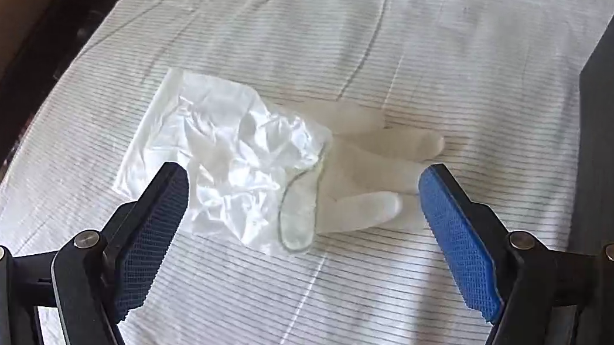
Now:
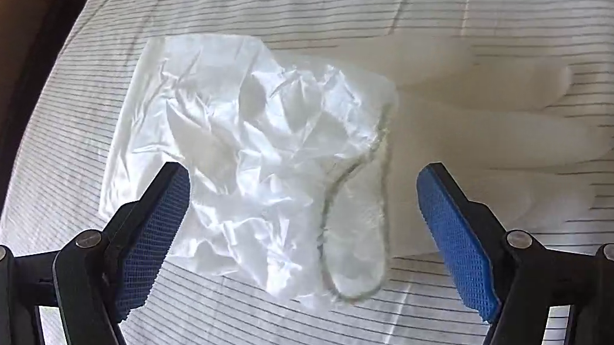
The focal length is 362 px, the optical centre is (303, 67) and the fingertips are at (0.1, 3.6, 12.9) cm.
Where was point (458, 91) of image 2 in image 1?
[371, 142]
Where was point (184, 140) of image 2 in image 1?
[195, 146]
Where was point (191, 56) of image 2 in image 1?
[204, 90]
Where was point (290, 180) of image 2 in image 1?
[268, 174]
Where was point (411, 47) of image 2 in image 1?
[347, 111]
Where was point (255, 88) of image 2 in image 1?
[251, 122]
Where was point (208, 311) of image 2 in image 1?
[192, 263]
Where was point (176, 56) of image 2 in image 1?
[192, 87]
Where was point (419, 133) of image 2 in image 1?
[342, 162]
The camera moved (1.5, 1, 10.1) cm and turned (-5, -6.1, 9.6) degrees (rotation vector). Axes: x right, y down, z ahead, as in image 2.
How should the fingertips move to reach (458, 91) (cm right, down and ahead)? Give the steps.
Match in image 1: (371, 142)
Lens distortion: too large to triangulate
Depth by eye ~ 14.1 cm
Right of the camera ~ 6.5 cm
Down from the camera ~ 1.0 cm
Offset = (right, down, depth) - fingertips = (6.5, 1.0, 14.1) - (0.1, 3.6, 12.9) = (6.4, -2.6, 1.2) cm
Between the fingers? no
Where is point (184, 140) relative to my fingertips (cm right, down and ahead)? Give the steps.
Match in image 1: (195, 146)
Lens distortion: small
Corrected for the turn = (195, 146) rotated by (5, 6.1, -9.6) degrees = (248, 125)
Parallax in x = 248 - 184 = 64 px
Pixels from centre = 248 - 303 = -55 px
Depth = (focal length * move right - pixels from centre * move ahead) / parallax = (362 * 1.5 - (-55) * 10.1) / 64 = (543 - (-555.5)) / 64 = 1098.5 / 64 = 17.2 cm
Right of the camera ~ -6.0 cm
Down from the camera ~ 3.7 cm
Offset = (right, down, depth) - fingertips = (-6.0, 3.7, 17.2) - (0.1, 3.6, 12.9) = (-6.1, 0.1, 4.3) cm
Between the fingers? no
